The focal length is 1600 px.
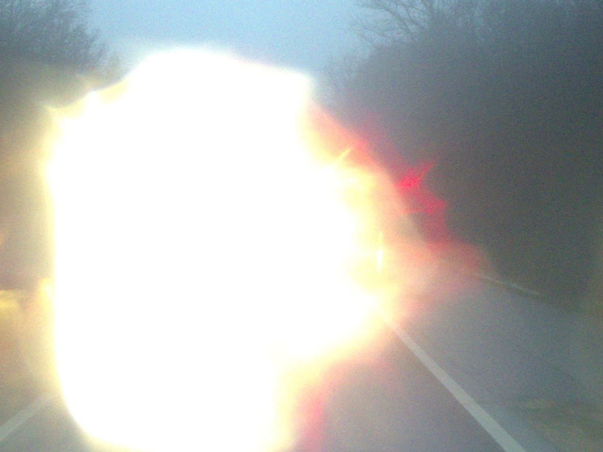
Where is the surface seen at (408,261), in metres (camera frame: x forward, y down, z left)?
(38.84, 0.85, -2.58)

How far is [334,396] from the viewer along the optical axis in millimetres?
24369

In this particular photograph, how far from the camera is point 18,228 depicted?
72.4ft

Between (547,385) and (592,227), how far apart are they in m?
35.1

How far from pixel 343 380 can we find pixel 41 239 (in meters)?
5.18

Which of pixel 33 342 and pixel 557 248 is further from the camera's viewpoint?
pixel 557 248

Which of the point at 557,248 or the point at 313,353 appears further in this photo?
the point at 557,248

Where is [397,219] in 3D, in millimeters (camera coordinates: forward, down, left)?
(38861, -154, -2334)

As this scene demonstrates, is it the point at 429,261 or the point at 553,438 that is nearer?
the point at 553,438

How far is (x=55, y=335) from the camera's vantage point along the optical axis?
21999mm

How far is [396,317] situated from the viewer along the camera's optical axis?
2366cm

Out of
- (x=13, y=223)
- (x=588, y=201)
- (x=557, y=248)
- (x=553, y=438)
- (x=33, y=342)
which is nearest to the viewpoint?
(x=553, y=438)

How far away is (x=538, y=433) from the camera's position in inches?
419

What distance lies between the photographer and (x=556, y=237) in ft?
176

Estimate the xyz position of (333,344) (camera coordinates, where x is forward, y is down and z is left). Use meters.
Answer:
(24.16, 1.78, -0.49)

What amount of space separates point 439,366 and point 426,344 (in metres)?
1.84

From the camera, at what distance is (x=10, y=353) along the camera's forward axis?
22.0 meters

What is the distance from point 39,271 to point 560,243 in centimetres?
3363

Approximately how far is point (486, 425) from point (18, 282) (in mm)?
11368

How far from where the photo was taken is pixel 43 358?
2206cm

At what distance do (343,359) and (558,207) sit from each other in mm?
32448

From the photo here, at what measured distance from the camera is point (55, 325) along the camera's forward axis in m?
22.0

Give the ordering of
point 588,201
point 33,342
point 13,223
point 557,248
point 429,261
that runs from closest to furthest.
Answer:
point 33,342 < point 13,223 < point 429,261 < point 588,201 < point 557,248
